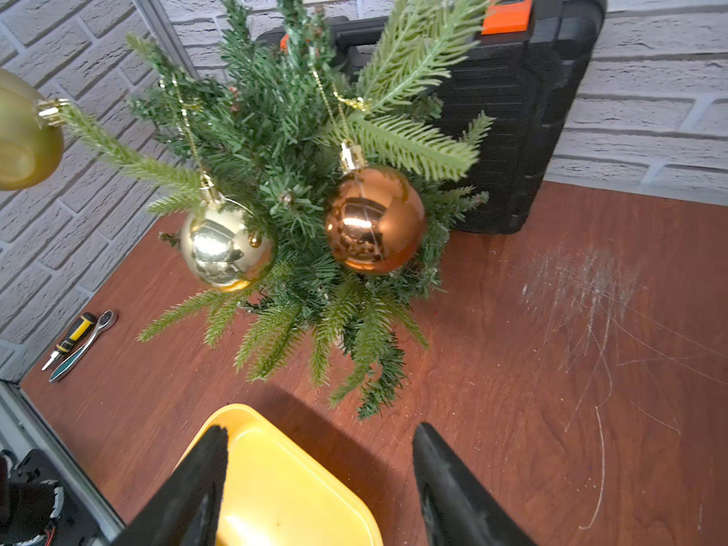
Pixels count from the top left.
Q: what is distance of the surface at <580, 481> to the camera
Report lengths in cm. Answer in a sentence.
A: The estimated depth of the surface at <580, 481> from the camera is 35.3 cm.
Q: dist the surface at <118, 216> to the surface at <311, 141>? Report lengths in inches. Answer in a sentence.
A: The surface at <118, 216> and the surface at <311, 141> are 29.2 in apart.
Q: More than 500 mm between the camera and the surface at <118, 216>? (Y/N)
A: Y
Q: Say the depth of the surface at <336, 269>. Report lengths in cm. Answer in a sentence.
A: The surface at <336, 269> has a depth from the camera of 21.8 cm.
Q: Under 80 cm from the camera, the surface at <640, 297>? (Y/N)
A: Y
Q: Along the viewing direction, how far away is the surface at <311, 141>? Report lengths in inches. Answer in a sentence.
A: The camera sees the surface at <311, 141> at a depth of 6.9 in.
